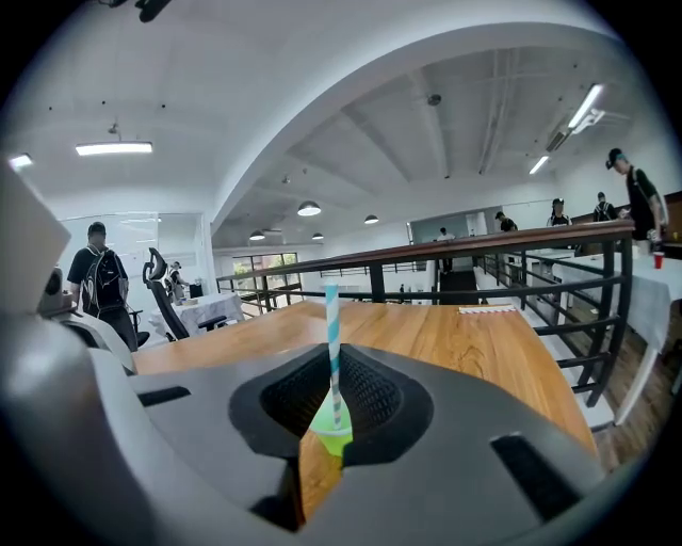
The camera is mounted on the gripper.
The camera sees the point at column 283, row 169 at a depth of 12 feet.
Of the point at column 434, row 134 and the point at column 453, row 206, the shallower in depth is the point at column 434, row 134.
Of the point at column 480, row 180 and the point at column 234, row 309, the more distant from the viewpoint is the point at column 480, row 180.
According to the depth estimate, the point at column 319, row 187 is 17 feet from the camera.
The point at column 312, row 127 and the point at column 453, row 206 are 20 feet apart.
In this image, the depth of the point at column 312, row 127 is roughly 4 feet.
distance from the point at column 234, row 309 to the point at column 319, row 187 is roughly 16 feet
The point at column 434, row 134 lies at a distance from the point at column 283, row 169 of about 13 feet.
